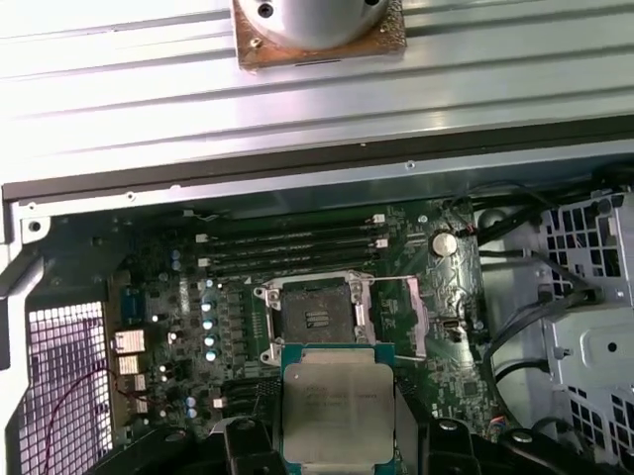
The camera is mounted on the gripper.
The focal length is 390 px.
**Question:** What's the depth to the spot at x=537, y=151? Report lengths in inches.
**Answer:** It's roughly 7.4 inches from the lens.

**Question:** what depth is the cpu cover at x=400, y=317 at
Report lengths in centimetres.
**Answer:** I'd say 33.2 centimetres.

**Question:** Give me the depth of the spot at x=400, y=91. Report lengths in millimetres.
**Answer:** Roughly 365 millimetres from the viewpoint.

